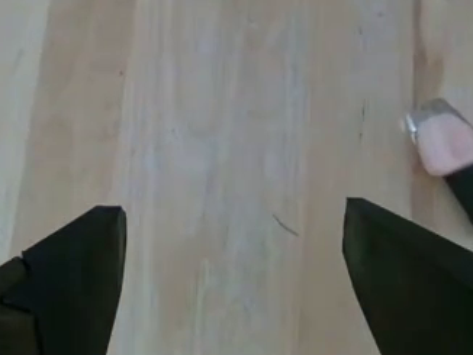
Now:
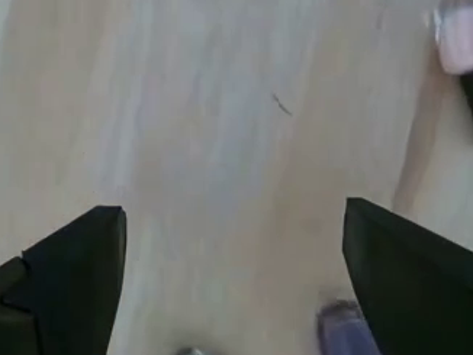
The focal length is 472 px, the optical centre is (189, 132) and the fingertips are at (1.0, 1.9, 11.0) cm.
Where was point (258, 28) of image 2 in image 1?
[251, 155]
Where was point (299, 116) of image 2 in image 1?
[303, 233]
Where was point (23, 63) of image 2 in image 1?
[43, 217]
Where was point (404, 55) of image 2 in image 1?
[388, 161]
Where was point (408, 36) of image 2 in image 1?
[388, 144]
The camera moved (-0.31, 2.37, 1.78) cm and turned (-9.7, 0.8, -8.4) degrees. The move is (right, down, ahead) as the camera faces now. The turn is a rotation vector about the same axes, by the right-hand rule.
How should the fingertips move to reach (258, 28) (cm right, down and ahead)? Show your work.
In image 1: (251, 155)
Lens distortion: small
Without the rotation = (251, 155) rotated by (9.7, -0.8, 8.4) degrees = (246, 84)
Disparity in y = 84 - 28 = 56 px
Pixels from centre = 84 - 132 = -48 px
Depth = (focal length * move down - pixels from centre * move ahead) / disparity = (472 * 2.37 - (-48) * 1.78) / 56 = (1118.64 - (-85.44)) / 56 = 1204.08 / 56 = 21.5 cm
Right of the camera = (x - centre x) * depth / focal length = (258 - 189) * 21.5 / 472 = 3.1 cm
Down from the camera = (y - centre y) * depth / focal length = (28 - 132) * 21.5 / 472 = -4.7 cm
Offset = (right, down, depth) - fingertips = (3.1, -4.7, 21.5) - (1.0, 1.9, 11.0) = (2.1, -6.6, 10.5) cm
Between the fingers? no
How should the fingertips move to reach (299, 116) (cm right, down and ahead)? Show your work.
In image 1: (303, 233)
Lens distortion: small
Without the rotation = (303, 233) rotated by (9.7, -0.8, 8.4) degrees = (284, 166)
Disparity in y = 166 - 116 = 50 px
Pixels from centre = 166 - 132 = 34 px
Depth = (focal length * move down - pixels from centre * move ahead) / disparity = (472 * 2.37 - 34 * 1.78) / 50 = (1118.64 - 60.52) / 50 = 1058.12 / 50 = 21.2 cm
Right of the camera = (x - centre x) * depth / focal length = (299 - 189) * 21.2 / 472 = 4.9 cm
Down from the camera = (y - centre y) * depth / focal length = (116 - 132) * 21.2 / 472 = -0.7 cm
Offset = (right, down, depth) - fingertips = (4.9, -0.7, 21.2) - (1.0, 1.9, 11.0) = (3.9, -2.6, 10.2) cm
Between the fingers? no
